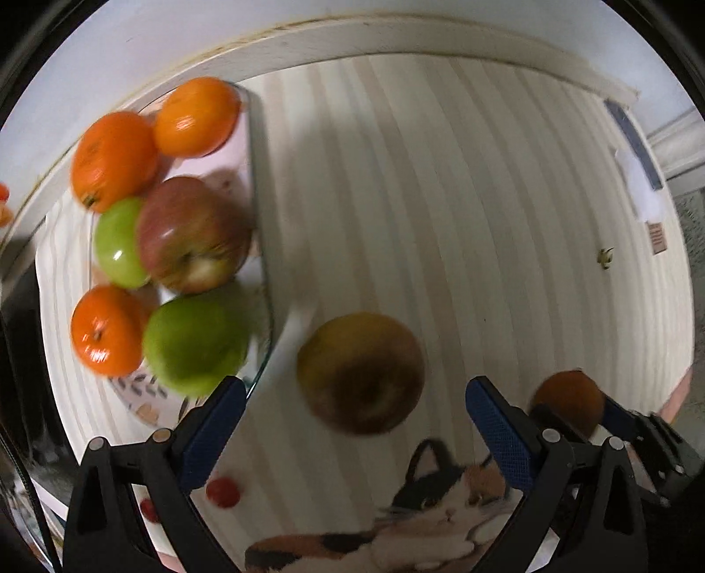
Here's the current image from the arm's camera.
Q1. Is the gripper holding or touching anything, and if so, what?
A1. It doesn't look to be holding anything.

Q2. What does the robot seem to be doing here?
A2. It seems to be moving fruit on or off a plate on a table.

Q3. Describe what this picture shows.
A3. A gripper with two dark fingers is over a striped surface with a picture of a cat on it, near a plate of apples and orange fruit and one apple off the plate.

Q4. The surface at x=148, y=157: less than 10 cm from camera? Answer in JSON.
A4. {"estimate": false}

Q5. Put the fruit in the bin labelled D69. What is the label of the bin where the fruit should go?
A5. D69

